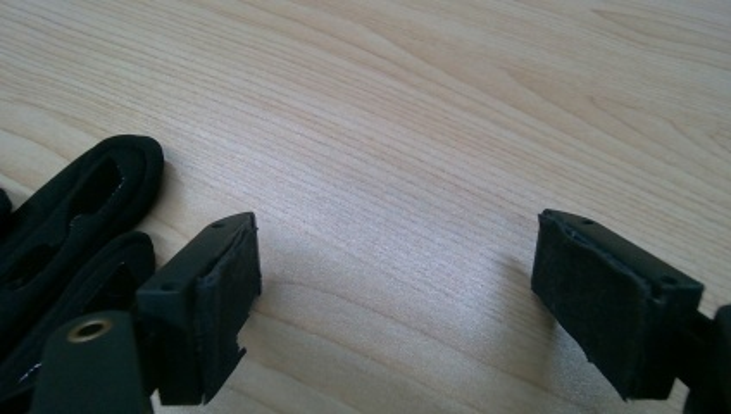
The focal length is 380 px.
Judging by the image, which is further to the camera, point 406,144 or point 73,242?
point 406,144

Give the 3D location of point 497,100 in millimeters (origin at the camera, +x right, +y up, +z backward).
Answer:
(49, 39, -137)

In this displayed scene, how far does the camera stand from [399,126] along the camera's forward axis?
0.431 feet

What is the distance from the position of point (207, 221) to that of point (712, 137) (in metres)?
0.172

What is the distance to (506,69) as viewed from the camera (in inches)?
5.73

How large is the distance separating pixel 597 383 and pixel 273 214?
0.320 ft

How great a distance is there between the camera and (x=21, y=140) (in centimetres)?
12.9

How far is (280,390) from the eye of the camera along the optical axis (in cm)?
9.1

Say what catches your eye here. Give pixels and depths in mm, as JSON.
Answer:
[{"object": "glove", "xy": [59, 233], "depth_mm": 95}]

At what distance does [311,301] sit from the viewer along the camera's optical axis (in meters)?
0.102

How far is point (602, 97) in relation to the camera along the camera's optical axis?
0.138 m

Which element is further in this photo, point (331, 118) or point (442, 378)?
point (331, 118)

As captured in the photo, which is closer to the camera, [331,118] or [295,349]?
[295,349]

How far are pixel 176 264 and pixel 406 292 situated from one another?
6.0cm

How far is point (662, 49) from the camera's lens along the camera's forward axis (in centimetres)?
15.1

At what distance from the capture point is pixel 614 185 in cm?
12.0

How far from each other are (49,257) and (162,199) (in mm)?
33

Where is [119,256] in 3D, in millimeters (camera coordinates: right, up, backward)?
(-63, -13, -96)
